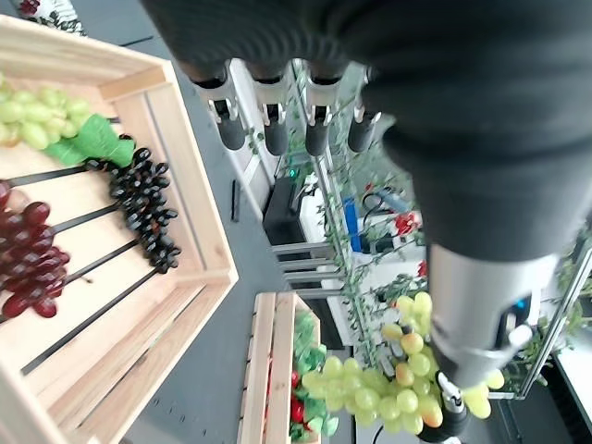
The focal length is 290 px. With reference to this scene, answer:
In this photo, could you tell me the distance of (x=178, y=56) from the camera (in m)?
0.093

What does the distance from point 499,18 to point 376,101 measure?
28 millimetres

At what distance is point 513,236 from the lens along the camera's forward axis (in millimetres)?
72

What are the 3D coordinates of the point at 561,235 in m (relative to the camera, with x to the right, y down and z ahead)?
(0.064, -0.001, 0.071)

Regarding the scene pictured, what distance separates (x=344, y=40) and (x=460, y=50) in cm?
2.6

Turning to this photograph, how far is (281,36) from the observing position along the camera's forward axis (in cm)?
7.7

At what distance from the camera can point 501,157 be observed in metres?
0.061

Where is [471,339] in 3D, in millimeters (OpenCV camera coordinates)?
(59, 35, 102)

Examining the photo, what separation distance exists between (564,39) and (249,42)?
70 millimetres

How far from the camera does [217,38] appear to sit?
82 millimetres

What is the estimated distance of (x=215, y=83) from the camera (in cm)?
12.7

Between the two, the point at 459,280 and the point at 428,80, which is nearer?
the point at 428,80

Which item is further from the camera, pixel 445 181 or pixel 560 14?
pixel 445 181

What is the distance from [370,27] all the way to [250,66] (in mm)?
83

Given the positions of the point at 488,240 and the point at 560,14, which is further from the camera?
the point at 488,240

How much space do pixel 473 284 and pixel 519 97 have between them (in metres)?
0.053

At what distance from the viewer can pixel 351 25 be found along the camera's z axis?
6.3 cm

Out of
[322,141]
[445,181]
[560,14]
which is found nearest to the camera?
[560,14]

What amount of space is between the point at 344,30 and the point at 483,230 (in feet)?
0.190

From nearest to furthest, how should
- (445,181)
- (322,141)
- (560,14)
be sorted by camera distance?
(560,14)
(445,181)
(322,141)

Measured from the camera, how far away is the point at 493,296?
87mm

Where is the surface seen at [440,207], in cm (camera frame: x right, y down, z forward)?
(3.6, -0.8, 7.6)

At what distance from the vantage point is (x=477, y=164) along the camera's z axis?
63 millimetres
